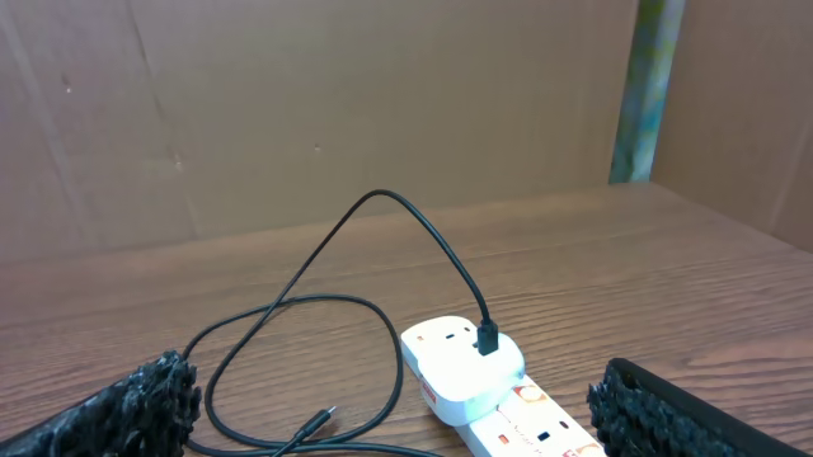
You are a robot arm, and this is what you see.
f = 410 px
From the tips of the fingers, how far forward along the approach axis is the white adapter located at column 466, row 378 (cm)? about 12.9cm
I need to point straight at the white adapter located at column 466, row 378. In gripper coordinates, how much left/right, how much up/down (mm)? 40mm to the right / 128mm down
